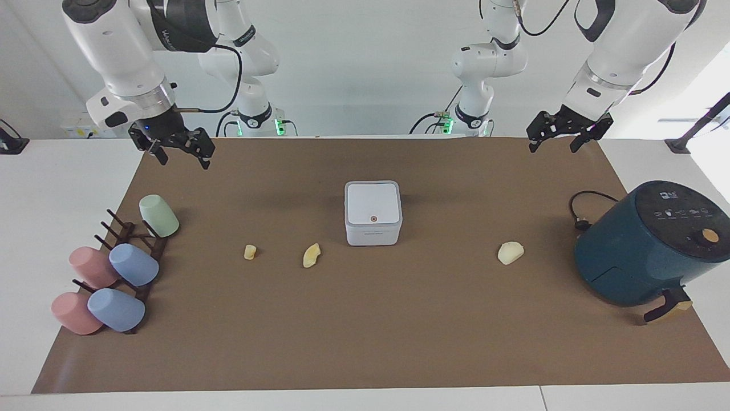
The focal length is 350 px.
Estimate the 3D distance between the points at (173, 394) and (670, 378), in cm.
112.8
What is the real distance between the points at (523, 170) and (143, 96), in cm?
106.9
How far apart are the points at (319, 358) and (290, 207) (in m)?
0.45
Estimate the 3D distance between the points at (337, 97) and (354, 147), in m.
0.76
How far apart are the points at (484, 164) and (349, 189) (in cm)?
50.0
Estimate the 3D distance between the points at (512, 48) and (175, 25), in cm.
95.2
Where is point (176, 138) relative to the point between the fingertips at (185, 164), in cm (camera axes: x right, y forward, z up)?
2.5, -8.2, 3.8
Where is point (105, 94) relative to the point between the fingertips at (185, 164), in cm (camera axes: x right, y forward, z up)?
-3.6, -18.3, 9.1
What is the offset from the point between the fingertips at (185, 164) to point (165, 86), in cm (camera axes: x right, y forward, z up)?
5.4, -17.1, 10.8
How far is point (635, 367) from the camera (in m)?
0.82
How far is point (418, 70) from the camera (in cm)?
175.6
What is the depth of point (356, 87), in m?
1.83
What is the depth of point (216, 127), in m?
1.43
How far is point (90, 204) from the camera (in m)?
1.05
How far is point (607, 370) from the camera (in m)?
0.81
